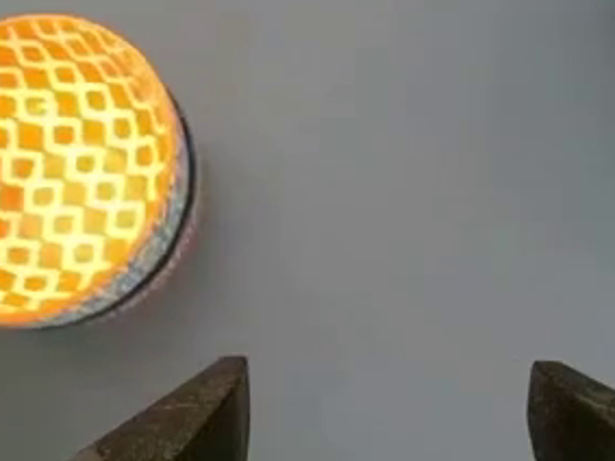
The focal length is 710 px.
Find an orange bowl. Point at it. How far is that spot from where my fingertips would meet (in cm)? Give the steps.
Where the fingertips would meet: at (397, 389), depth ≈ 10.9 cm
Orange bowl: at (51, 101), depth ≈ 27.7 cm
Ahead = object depth − fingertip depth = 27.7 − 10.9 = 16.8 cm
Right of the fingertips ≈ -12.0 cm
Down from the fingertips ≈ -8.5 cm
Total distance = √(ahead² + right² + down²) = √(16.8² + (-12.0)² + (-8.5)²) = 22.3 cm
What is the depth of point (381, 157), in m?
0.326
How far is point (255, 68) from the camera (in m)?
0.332
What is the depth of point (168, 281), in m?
0.320
